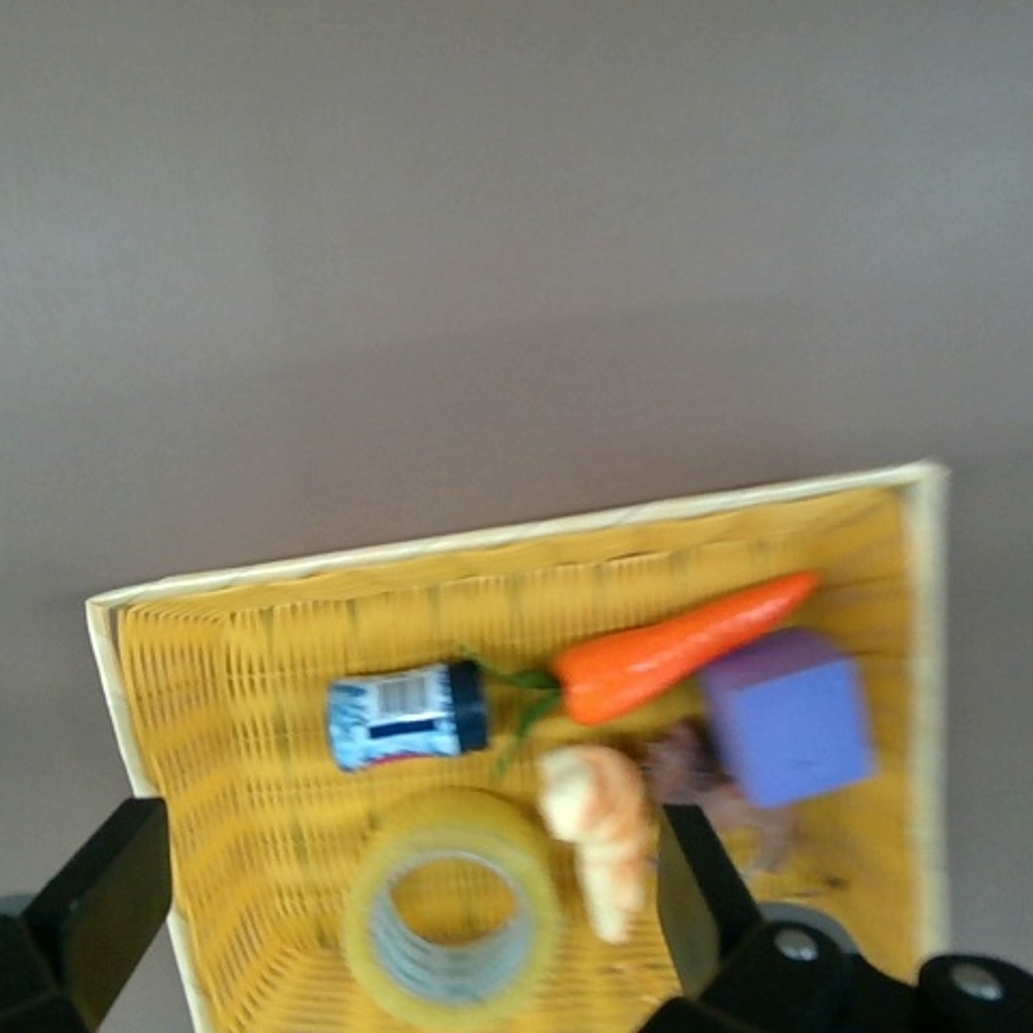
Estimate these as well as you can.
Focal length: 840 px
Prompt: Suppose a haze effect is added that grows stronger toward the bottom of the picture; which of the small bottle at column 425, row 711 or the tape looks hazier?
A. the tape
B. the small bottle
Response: A

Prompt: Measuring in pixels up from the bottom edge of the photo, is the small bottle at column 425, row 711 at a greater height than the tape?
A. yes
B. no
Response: A

